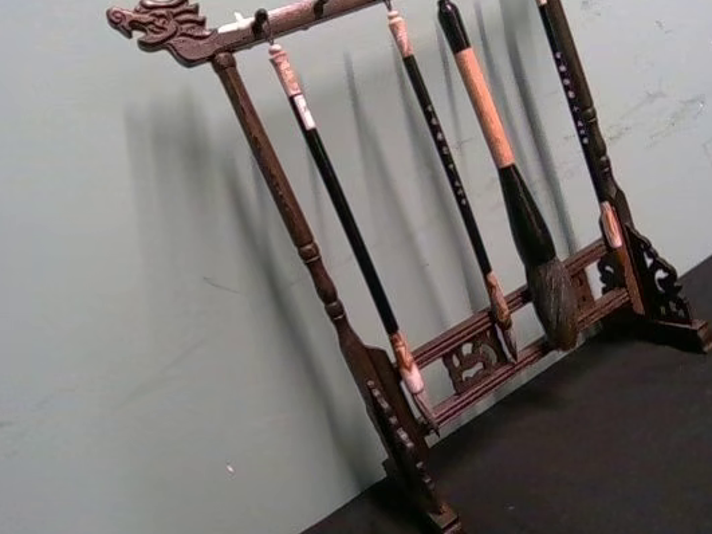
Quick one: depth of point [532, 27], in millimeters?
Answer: 394 mm
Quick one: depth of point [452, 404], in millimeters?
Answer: 330 mm
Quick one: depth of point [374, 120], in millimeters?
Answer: 374 mm
